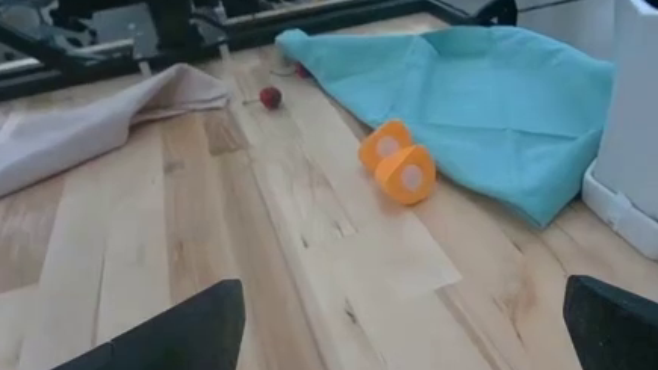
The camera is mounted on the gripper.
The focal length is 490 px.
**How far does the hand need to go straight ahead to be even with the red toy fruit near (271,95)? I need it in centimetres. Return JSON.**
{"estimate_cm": 43.0}

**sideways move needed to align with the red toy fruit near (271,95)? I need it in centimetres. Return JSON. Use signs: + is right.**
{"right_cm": -10.3}

